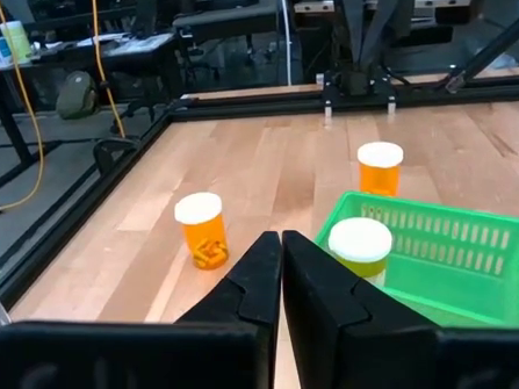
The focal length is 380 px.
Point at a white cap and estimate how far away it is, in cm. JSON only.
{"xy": [361, 238], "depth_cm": 28.3}
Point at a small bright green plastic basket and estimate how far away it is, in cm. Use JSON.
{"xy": [467, 276], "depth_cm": 32.0}
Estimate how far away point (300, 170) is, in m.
0.520
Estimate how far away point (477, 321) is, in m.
0.247
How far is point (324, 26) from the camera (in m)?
0.422
